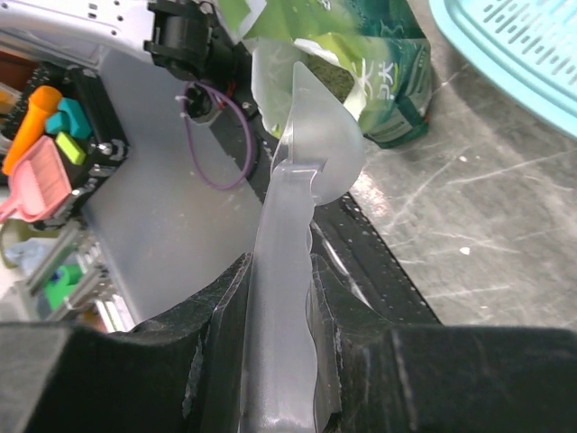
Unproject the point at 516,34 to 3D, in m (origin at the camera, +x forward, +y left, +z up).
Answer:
(0.294, -0.185, 0.151)

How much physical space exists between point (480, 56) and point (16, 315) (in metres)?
1.014

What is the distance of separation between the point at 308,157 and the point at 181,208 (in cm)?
50.3

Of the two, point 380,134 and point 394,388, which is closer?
point 394,388

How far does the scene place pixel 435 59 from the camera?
0.423 m

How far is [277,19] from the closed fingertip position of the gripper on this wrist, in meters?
0.176

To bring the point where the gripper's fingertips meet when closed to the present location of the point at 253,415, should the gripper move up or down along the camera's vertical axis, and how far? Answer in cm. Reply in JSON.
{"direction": "down", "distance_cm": 4.0}

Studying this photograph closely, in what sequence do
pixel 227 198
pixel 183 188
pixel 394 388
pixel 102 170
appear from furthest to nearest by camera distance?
pixel 102 170 > pixel 183 188 > pixel 227 198 > pixel 394 388

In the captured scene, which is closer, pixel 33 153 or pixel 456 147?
pixel 456 147

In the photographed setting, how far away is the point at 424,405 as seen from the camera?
2.9 cm

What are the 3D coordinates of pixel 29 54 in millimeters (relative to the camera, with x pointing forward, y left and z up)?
(639, 484, 292)

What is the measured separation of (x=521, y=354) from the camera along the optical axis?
3.2 cm

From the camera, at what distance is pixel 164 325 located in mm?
73

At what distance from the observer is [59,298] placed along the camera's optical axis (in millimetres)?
804

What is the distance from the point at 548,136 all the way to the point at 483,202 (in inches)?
3.63

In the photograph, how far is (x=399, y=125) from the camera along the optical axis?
386 mm

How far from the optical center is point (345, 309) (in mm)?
85

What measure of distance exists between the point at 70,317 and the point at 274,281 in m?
0.839

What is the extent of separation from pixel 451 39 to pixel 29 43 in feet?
2.317

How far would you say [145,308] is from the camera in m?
0.674

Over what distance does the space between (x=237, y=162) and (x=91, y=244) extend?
1.387 feet

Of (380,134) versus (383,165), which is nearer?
(380,134)

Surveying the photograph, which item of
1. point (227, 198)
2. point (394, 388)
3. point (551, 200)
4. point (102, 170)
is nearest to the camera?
point (394, 388)

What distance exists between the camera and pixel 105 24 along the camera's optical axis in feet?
1.359

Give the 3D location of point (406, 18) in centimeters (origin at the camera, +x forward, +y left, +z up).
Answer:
(34.3, -10.8, 19.2)

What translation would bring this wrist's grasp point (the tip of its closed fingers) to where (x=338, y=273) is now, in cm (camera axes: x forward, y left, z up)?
(33.3, -6.4, -6.2)

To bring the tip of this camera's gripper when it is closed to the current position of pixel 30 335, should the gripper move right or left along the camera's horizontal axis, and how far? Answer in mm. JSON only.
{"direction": "left", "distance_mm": 20}
